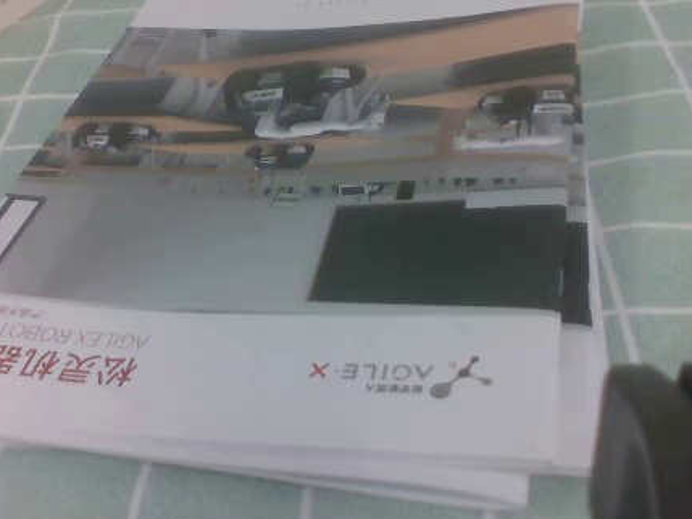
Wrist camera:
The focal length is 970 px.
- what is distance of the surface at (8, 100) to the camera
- In this image, the depth of the surface at (8, 100) is roughly 44.9 centimetres.
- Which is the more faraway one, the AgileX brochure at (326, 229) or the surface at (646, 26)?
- Out of the AgileX brochure at (326, 229) and the surface at (646, 26), the one further from the camera is the surface at (646, 26).
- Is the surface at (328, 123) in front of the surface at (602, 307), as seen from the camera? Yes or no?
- no
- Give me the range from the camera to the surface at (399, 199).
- Along the camera's viewing axis, the surface at (399, 199) is 34.2 centimetres out.
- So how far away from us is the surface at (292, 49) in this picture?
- The estimated depth of the surface at (292, 49) from the camera is 43.6 centimetres.
